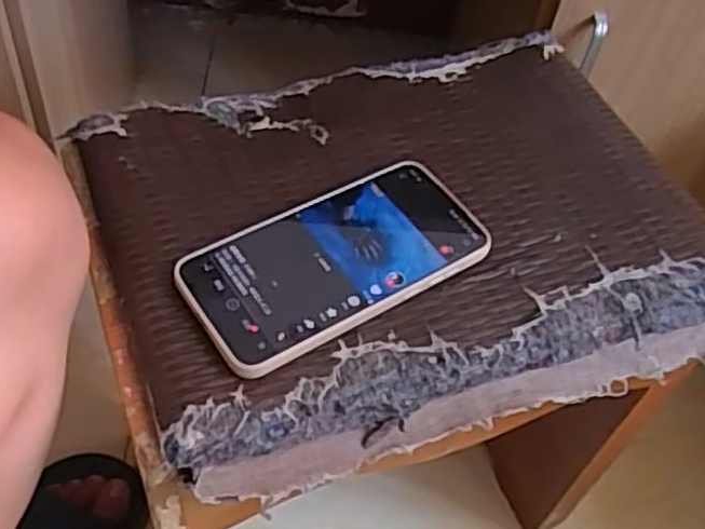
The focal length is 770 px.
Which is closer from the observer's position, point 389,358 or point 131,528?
point 389,358

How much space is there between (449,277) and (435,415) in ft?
0.25

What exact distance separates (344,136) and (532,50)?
0.18 meters

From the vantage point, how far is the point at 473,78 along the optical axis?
0.56 m

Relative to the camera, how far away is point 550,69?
1.870 feet

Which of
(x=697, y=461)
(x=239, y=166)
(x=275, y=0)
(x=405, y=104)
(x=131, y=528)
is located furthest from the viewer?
(x=275, y=0)

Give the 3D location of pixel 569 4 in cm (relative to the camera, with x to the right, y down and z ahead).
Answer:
(19.0, -22.7, 68.1)

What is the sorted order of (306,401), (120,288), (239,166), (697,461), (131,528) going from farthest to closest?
(697,461) → (131,528) → (239,166) → (120,288) → (306,401)

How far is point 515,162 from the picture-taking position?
1.612 feet

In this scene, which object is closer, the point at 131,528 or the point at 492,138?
the point at 492,138

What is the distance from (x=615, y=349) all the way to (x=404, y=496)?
40.2cm

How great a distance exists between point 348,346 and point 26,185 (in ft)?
0.57

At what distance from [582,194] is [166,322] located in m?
0.26

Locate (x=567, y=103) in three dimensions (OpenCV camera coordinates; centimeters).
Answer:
(15.0, -11.3, 54.4)

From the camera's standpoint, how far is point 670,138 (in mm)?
793

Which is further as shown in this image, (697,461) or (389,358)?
(697,461)

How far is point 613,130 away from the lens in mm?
535

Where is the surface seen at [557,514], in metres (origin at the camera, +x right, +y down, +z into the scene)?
(0.194, 0.237, 0.736)

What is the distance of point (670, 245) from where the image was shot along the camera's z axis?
0.46 meters

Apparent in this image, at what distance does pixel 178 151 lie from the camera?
466 mm

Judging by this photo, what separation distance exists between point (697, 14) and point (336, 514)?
0.57 meters

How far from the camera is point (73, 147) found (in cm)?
48.7

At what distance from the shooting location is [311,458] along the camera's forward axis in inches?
15.27
